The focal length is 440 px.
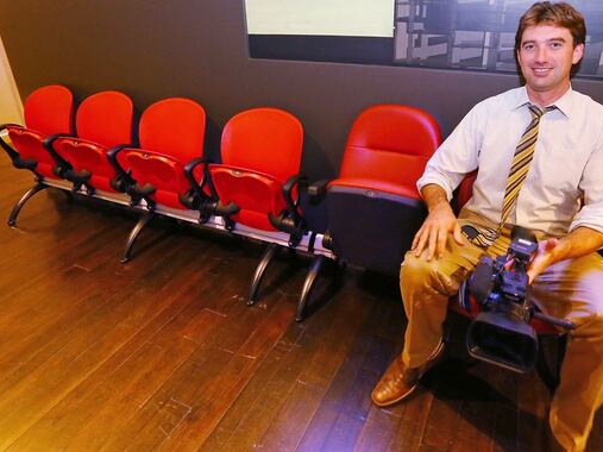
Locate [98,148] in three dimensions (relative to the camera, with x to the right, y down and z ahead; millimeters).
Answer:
(-1259, -484, 2779)

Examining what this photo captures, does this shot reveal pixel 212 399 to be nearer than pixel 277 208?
Yes

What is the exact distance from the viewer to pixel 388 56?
7.10ft

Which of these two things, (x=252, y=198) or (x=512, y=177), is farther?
(x=252, y=198)

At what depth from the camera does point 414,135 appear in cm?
209

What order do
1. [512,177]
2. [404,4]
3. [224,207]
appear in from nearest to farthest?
[512,177], [404,4], [224,207]

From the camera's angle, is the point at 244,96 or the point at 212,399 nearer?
the point at 212,399

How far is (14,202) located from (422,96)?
340cm

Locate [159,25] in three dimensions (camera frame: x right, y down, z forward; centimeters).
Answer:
(-89, -126, 281)

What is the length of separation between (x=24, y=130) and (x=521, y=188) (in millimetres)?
3106

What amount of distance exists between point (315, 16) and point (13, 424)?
2302 millimetres

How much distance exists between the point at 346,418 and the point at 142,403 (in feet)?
2.87

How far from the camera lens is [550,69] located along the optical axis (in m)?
1.55

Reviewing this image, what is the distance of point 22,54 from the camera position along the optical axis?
366cm

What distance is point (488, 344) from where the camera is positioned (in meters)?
1.39

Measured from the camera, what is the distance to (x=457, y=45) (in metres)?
1.98

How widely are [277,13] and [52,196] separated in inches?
102

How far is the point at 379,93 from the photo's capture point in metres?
2.26

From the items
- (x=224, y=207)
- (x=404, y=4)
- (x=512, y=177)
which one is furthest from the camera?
(x=224, y=207)

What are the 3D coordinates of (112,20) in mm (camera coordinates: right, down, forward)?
(-1267, -1378, 3004)

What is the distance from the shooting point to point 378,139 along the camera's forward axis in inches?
85.4

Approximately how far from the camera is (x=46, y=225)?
3357 mm

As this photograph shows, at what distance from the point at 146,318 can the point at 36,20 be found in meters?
2.57
